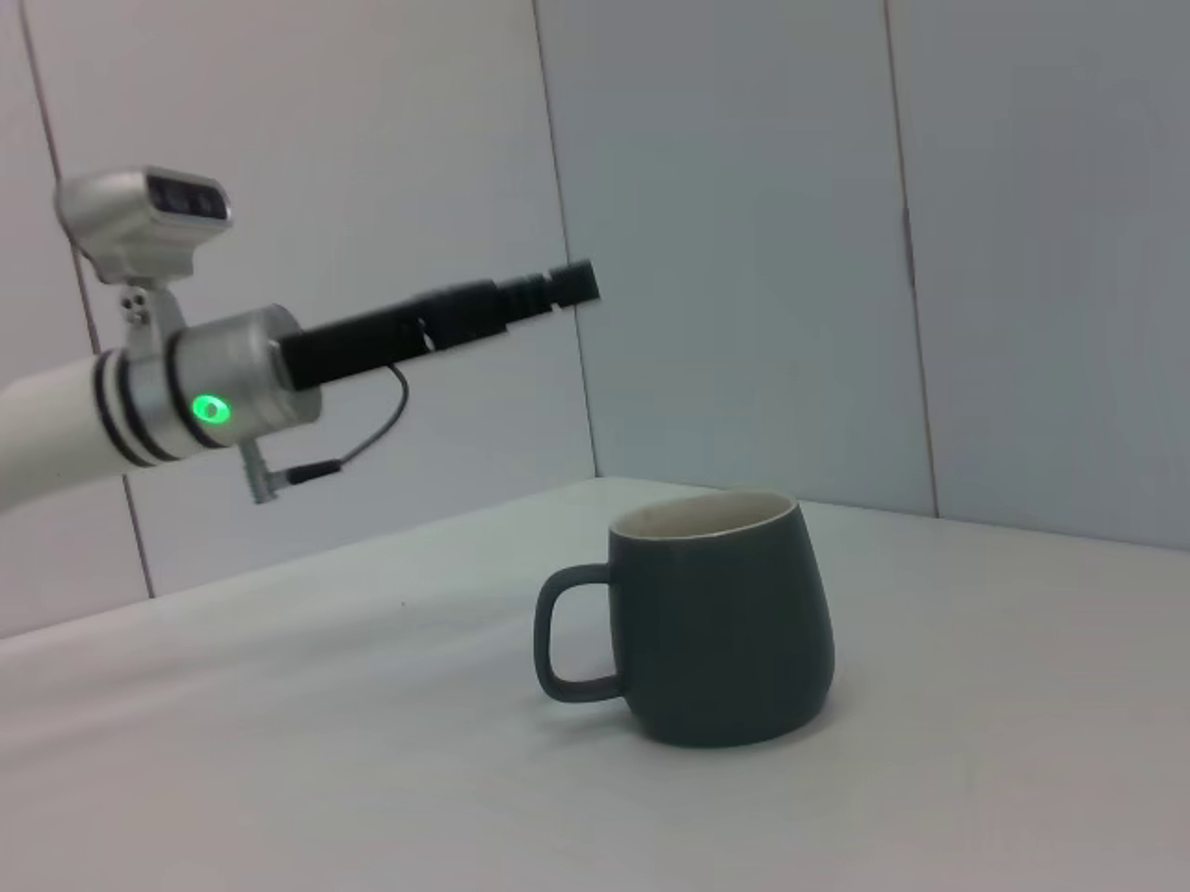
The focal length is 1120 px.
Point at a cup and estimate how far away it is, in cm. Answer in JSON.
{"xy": [716, 625], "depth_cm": 45.9}
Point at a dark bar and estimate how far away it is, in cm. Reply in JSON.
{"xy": [465, 316], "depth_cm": 52.7}
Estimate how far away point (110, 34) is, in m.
0.797
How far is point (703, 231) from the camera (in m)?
0.866
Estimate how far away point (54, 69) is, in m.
0.782
